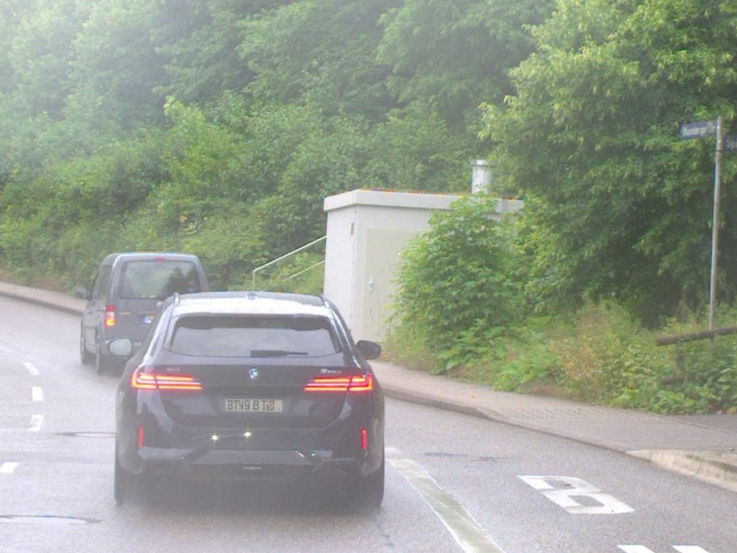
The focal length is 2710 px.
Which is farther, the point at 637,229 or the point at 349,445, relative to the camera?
the point at 637,229

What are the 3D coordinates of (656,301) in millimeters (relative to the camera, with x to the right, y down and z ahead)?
(4116, 356, 38759)

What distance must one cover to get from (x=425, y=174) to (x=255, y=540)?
39.1 m

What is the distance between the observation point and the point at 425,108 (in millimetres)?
59016

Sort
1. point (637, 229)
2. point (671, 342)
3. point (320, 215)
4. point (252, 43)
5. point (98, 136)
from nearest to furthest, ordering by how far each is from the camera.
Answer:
1. point (671, 342)
2. point (637, 229)
3. point (320, 215)
4. point (252, 43)
5. point (98, 136)

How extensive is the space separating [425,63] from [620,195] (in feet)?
72.4

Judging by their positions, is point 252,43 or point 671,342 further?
point 252,43

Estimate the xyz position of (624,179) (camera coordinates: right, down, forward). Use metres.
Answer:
(3.45, -1.30, 36.60)

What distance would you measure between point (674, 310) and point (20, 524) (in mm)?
21759

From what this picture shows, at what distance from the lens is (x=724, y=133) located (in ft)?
110

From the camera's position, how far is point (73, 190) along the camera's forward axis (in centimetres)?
7554

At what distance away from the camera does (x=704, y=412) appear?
3223 centimetres

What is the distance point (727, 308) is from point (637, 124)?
3.68 meters

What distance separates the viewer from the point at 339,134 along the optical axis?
5729 cm

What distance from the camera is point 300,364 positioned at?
17807 millimetres

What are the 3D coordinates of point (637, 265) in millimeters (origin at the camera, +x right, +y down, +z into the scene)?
(3680, -151, 37030)

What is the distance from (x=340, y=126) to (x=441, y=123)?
3.76m

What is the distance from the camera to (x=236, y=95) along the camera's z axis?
74.7m

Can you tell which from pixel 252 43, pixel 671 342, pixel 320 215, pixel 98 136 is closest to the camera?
pixel 671 342

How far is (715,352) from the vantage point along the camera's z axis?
1298 inches

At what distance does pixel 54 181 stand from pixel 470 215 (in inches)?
1199

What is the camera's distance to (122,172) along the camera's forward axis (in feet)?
215

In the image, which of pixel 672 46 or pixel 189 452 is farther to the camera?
pixel 672 46
